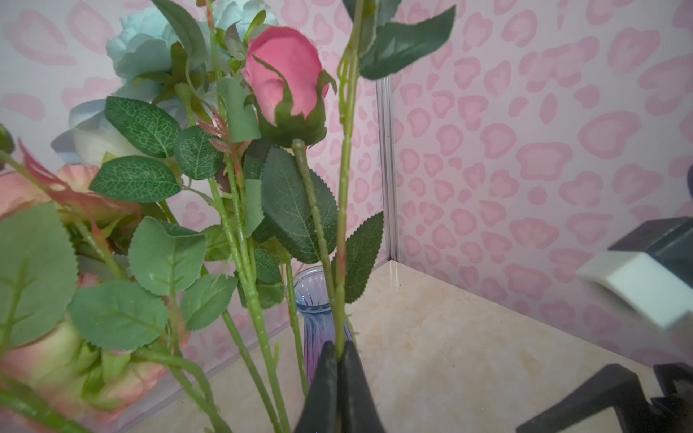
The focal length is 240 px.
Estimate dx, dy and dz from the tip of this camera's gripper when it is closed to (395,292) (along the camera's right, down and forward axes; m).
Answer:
(0.158, 0.146, 0.570)

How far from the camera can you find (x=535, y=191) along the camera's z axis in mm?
514

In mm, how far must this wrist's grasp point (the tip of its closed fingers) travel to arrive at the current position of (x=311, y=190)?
81

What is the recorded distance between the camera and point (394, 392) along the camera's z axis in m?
0.422

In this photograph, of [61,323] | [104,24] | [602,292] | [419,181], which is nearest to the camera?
[61,323]

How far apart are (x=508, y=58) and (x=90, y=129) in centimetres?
65.0

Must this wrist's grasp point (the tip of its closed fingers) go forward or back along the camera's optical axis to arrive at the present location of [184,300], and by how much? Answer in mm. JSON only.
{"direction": "forward", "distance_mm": 44}

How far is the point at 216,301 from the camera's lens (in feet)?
0.502

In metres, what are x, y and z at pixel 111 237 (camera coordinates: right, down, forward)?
(-0.127, 0.011, 0.137)

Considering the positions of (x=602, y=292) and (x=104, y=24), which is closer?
(x=602, y=292)

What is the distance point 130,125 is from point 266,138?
3.15 inches

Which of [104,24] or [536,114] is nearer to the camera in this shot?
[104,24]

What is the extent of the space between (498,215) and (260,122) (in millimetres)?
620

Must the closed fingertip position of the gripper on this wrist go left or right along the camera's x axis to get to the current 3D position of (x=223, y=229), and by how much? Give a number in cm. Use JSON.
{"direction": "left", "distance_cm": 7.1}

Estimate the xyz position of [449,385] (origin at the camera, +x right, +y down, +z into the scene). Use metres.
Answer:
(0.195, 0.275, 0.421)

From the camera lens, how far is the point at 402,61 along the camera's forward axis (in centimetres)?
8.6

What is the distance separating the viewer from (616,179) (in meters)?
0.423

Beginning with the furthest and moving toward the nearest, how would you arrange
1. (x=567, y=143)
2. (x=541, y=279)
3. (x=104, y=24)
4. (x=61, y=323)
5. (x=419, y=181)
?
(x=419, y=181) > (x=541, y=279) > (x=567, y=143) > (x=104, y=24) > (x=61, y=323)

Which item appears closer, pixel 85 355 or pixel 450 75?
pixel 85 355

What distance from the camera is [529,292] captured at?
1.884 feet

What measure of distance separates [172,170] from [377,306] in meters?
0.566

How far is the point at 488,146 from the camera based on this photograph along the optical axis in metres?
0.558

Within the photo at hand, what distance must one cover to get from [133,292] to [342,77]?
0.139 m

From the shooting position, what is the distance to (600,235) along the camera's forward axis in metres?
0.457

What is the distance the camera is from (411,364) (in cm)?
46.6

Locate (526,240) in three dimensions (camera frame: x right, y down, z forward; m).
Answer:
(0.431, 0.051, 0.551)

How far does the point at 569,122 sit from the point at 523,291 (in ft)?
1.177
